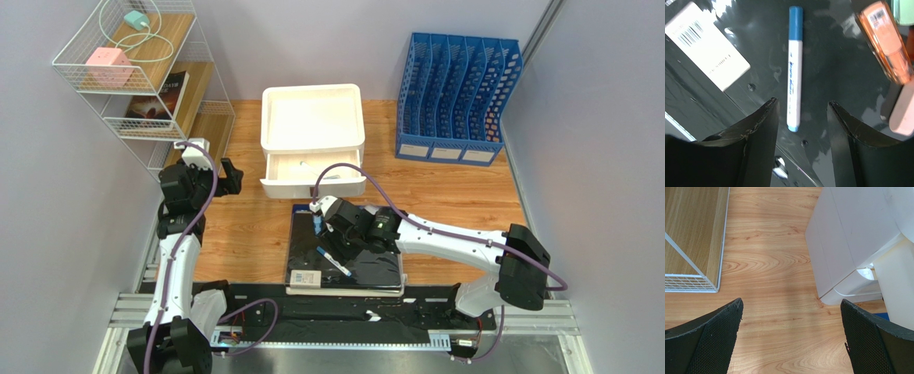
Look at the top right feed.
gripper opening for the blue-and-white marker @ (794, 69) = 14 millimeters.
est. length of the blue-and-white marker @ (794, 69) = 127 millimeters.
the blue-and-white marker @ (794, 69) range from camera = 189 millimeters.
